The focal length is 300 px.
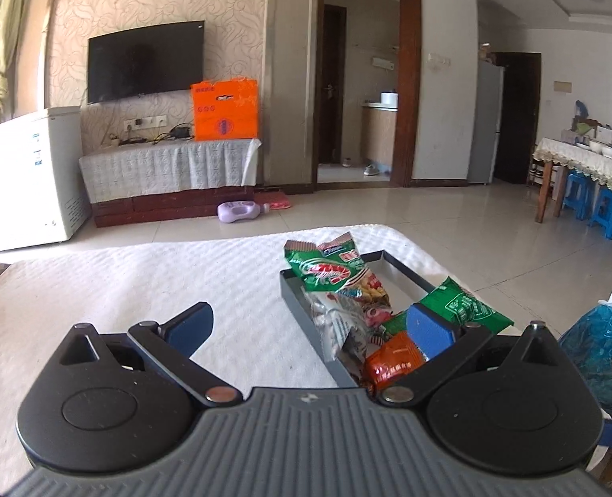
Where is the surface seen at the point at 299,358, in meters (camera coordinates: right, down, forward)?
(-0.007, 0.123, 0.320)

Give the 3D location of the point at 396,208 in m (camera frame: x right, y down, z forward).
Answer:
(0.698, -0.307, 2.234)

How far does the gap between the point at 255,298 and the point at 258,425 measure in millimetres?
376

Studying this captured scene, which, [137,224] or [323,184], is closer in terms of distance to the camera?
[137,224]

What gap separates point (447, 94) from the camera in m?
2.51

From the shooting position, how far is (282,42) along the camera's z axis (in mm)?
1896

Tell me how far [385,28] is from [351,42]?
0.60 metres

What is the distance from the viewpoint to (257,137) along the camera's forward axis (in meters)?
1.80

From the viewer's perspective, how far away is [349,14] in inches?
116.02

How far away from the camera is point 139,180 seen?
5.549 feet

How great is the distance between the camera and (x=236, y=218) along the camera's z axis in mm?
1845

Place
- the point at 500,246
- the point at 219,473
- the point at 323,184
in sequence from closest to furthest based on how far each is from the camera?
1. the point at 219,473
2. the point at 500,246
3. the point at 323,184

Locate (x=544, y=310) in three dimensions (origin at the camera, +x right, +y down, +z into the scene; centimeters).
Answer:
(111.9, 30.7, 105.4)

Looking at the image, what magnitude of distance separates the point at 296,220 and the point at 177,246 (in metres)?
1.42

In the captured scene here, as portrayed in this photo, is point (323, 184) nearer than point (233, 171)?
No

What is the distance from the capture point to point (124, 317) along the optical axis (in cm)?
35.5

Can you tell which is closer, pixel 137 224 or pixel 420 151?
pixel 137 224

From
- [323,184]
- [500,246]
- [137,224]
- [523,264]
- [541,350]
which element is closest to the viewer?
[541,350]

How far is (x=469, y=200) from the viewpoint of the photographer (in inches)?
100.61

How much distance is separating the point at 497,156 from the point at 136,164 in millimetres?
4627

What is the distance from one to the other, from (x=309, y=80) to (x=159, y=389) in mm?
2436

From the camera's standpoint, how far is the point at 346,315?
10.79 inches

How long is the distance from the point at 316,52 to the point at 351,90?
1.62 metres
